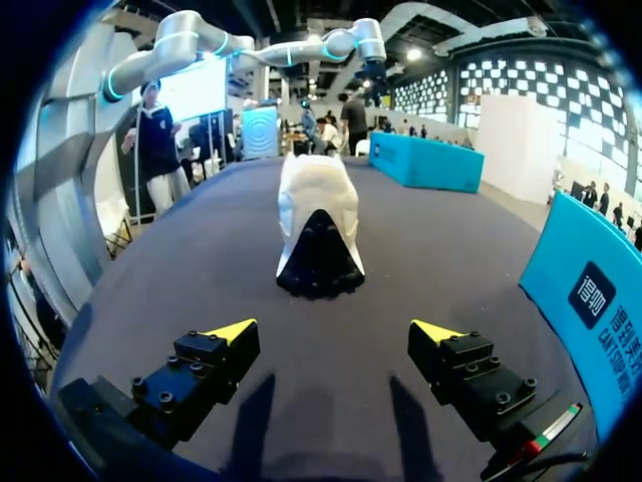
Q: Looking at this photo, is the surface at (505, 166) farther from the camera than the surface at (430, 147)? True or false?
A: true
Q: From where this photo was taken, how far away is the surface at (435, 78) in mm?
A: approx. 4814 millimetres
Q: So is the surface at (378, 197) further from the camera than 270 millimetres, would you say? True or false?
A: true
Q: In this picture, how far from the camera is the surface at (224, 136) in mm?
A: approx. 3863 millimetres
